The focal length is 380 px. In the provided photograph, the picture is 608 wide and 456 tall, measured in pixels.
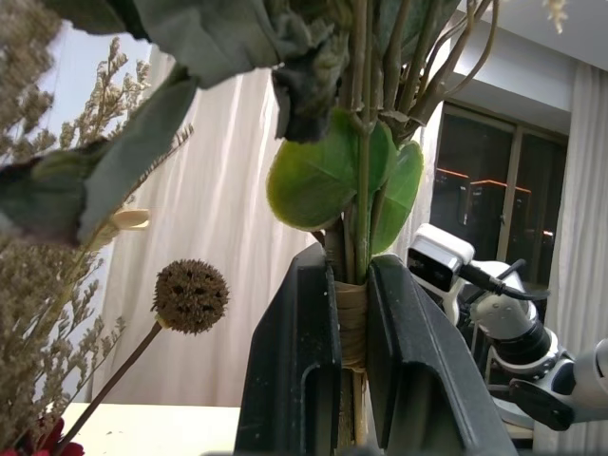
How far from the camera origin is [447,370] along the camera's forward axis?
6.2 centimetres

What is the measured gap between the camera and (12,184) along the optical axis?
6.9cm

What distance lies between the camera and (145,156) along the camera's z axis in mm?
72

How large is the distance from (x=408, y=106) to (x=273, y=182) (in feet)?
0.117

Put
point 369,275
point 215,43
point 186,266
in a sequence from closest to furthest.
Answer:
1. point 215,43
2. point 369,275
3. point 186,266

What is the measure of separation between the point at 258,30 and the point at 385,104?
32 millimetres

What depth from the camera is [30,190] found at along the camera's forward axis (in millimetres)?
69

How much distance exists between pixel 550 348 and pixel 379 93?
400 millimetres

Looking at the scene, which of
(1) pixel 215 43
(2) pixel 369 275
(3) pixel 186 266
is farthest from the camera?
(3) pixel 186 266

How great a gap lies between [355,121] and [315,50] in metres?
0.017

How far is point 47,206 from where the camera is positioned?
0.069 metres

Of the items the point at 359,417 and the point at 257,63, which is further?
the point at 359,417

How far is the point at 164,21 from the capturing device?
0.064m

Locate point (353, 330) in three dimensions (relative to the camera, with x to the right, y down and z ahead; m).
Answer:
(0.011, 0.022, 0.082)

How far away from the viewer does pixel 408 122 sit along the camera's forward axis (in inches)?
3.38

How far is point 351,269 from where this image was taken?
0.088m

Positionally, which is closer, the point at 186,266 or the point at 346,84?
the point at 346,84

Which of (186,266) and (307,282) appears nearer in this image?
(307,282)

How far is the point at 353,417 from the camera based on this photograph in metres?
0.090

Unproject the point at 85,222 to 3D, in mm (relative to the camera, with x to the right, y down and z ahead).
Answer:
(-43, -2, 72)

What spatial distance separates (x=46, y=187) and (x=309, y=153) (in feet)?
0.168

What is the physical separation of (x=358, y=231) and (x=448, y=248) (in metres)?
0.226

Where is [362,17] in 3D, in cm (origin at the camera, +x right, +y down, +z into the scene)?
(1.1, -4.1, 7.1)
